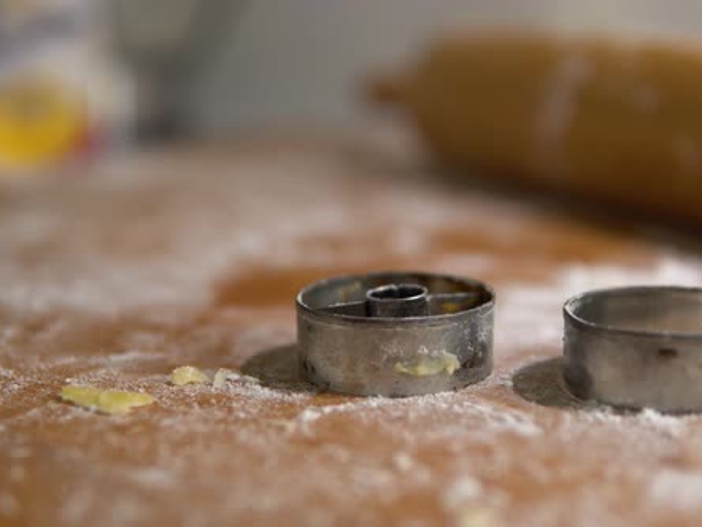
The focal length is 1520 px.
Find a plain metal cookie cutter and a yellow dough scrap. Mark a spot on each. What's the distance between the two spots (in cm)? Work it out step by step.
Plain metal cookie cutter: pixel (669, 348), depth ≈ 33.3 cm
Yellow dough scrap: pixel (104, 399), depth ≈ 35.1 cm
Gap in the image plane ≈ 12.7 cm
Depth gap = 35.1 − 33.3 = 1.8 cm
Total distance = √(gap in the image plane² + depth gap²) = √(12.7² + 1.8²) = 12.8 cm
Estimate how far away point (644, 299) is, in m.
0.381
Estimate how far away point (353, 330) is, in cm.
35.0
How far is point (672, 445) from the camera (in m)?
0.324
